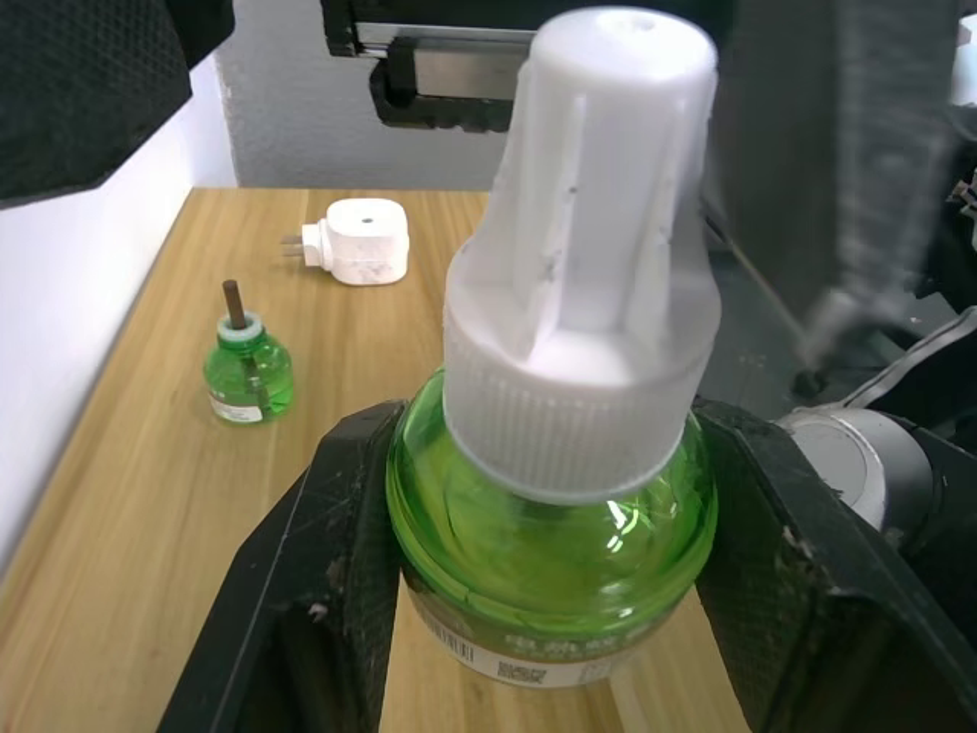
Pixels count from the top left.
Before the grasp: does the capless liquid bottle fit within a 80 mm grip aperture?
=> yes
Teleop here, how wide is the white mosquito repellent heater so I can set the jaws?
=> 56 mm
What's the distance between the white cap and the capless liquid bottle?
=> 257 mm
